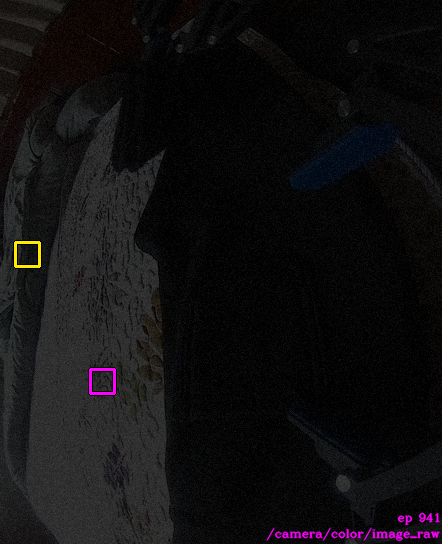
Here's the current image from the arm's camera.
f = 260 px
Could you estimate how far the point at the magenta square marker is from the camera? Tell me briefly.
The camera is 32.4cm from the point at the magenta square marker.
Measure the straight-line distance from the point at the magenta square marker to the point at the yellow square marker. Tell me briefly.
Approximately 77.1cm.
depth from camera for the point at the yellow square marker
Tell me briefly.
The point at the yellow square marker sits about 78.8cm away.
